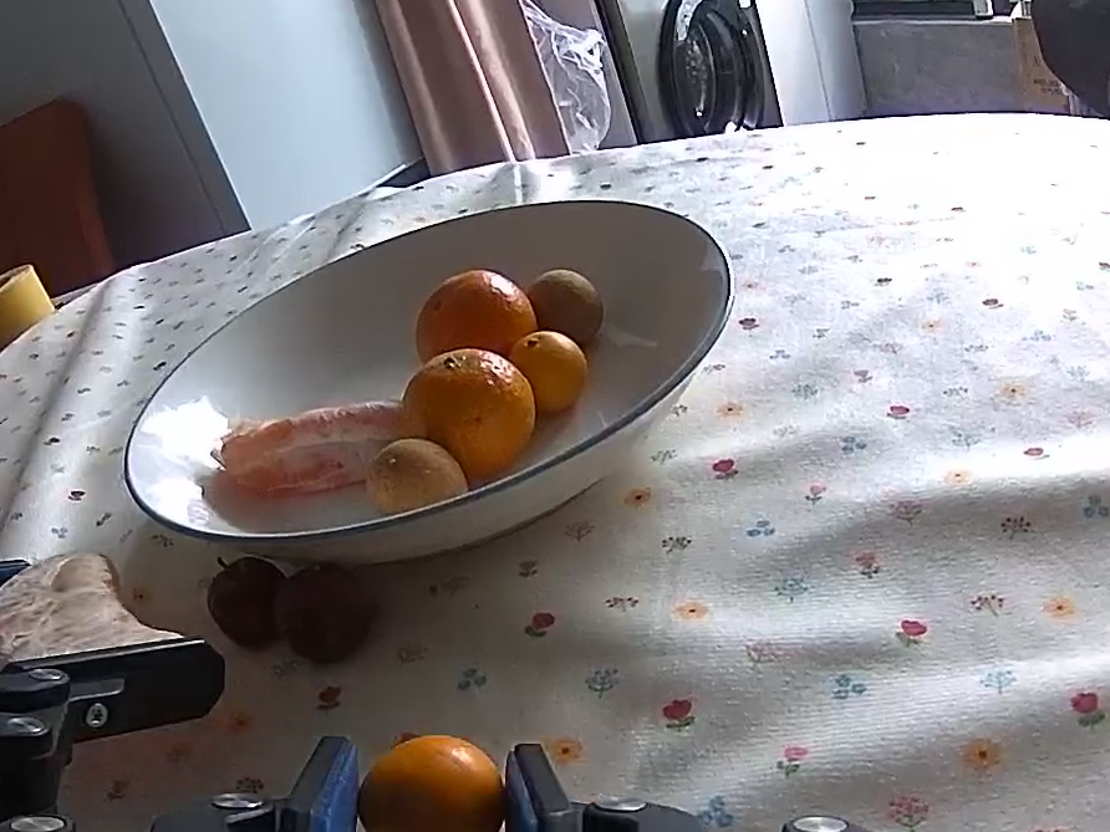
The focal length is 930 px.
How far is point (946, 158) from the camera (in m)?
0.375
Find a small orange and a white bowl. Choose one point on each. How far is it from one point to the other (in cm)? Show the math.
Small orange: at (469, 401), depth ≈ 26.0 cm
White bowl: at (331, 338), depth ≈ 36.5 cm
Offset in the image plane ≈ 6.6 cm
Depth offset = 36.5 − 26.0 = 10.5 cm
Straight-line distance = √(offset in the image plane² + depth offset²) = √(6.6² + 10.5²) = 12.4 cm
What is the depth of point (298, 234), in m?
0.581
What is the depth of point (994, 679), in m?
0.166
